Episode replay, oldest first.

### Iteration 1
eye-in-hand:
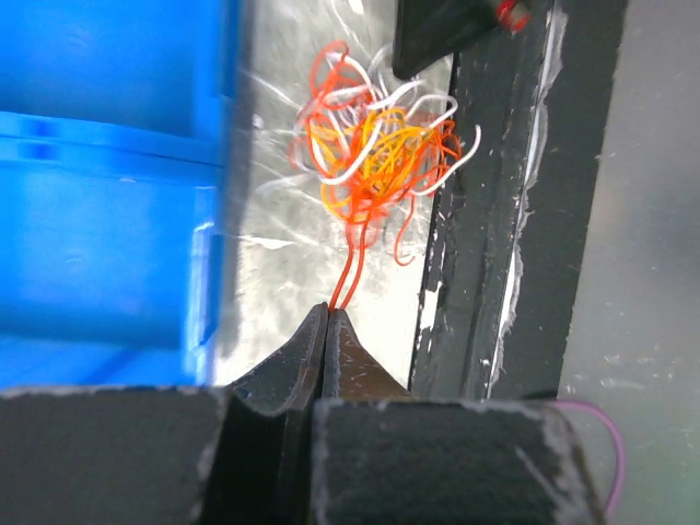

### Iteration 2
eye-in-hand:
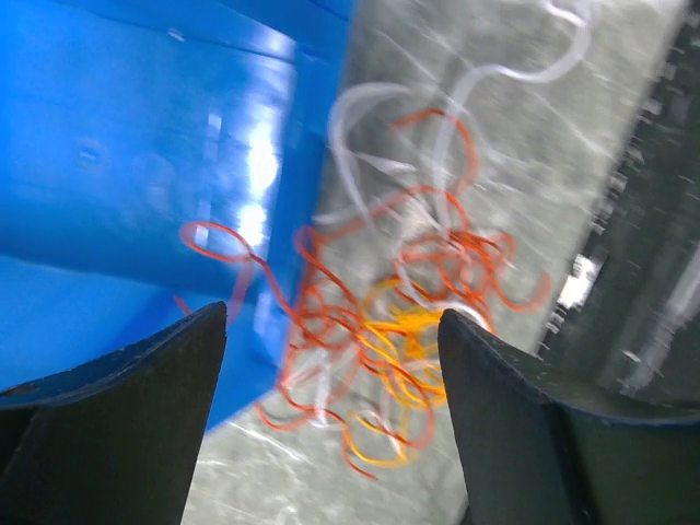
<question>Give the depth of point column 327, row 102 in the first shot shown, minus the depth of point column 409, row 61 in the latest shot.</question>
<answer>10.4 centimetres</answer>
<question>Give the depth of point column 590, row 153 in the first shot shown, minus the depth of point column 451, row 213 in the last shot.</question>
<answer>8.9 centimetres</answer>

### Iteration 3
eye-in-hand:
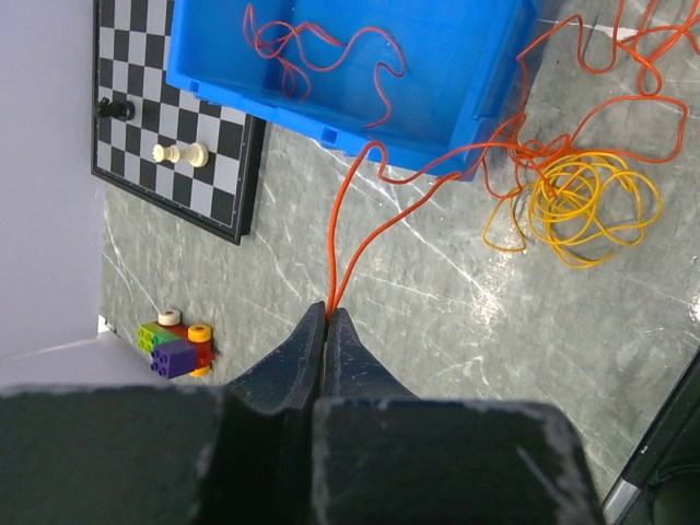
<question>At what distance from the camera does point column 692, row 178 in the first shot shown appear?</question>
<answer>32.1 centimetres</answer>
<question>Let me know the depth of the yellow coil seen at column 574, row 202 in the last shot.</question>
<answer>28.7 centimetres</answer>
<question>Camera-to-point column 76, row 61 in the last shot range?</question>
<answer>55.0 centimetres</answer>
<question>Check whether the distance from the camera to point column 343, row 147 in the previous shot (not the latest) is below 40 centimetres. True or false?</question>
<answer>True</answer>
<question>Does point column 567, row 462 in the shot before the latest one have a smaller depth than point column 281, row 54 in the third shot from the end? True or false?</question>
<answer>True</answer>
